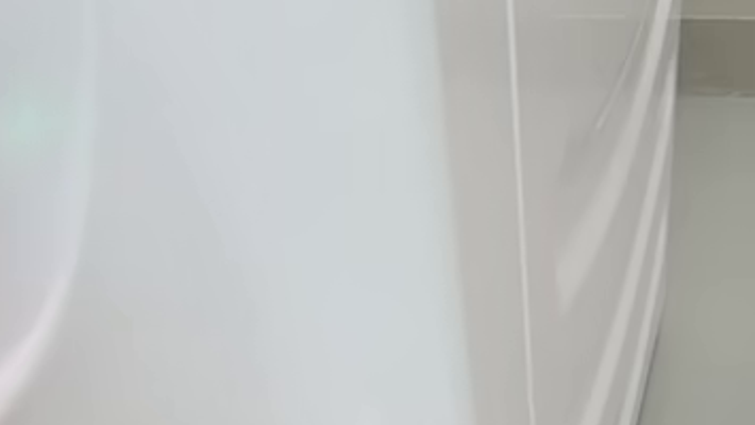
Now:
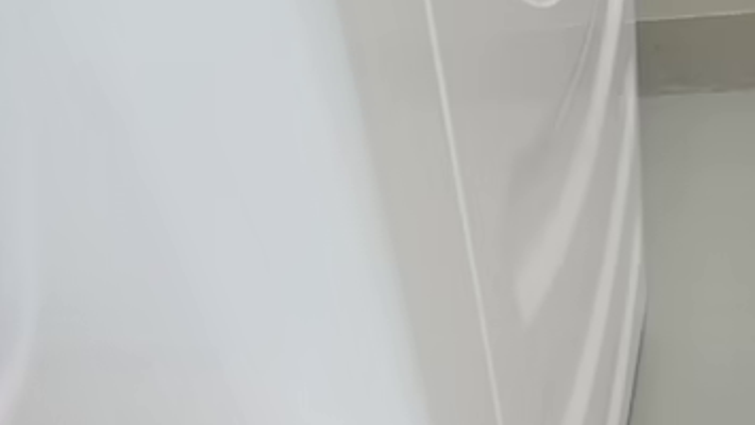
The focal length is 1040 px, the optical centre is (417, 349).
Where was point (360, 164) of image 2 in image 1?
[436, 129]
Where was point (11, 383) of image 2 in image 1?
[44, 326]
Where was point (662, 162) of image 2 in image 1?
[687, 163]
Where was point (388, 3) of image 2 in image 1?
out of view
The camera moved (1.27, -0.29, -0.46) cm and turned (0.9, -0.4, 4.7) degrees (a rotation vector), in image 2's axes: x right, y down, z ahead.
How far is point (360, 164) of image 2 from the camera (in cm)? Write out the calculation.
Same point in image 1: (436, 129)
Lens distortion: small
With the camera's turn undone = (436, 129) rotated by (-0.9, 0.4, -4.7) degrees = (426, 145)
Parallax in x = 426 - 360 = 66 px
Pixels from centre = 426 - 417 = 9 px
Depth = (focal length · move right - pixels from centre · move ahead) / parallax = (1040 · 1.27 - 9 · (-0.46)) / 66 = (1320.8 - (-4.14)) / 66 = 1324.94 / 66 = 20.1 cm
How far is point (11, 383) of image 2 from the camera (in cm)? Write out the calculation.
Same point in image 1: (44, 326)
Lens distortion: small
With the camera's turn undone = (44, 326) rotated by (-0.9, 0.4, -4.7) degrees = (52, 373)
Parallax in x = 52 - 11 = 41 px
Pixels from centre = 52 - 417 = -365 px
Depth = (focal length · move right - pixels from centre · move ahead) / parallax = (1040 · 1.27 - (-365) · (-0.46)) / 41 = (1320.8 - 167.9) / 41 = 1152.9 / 41 = 28.1 cm
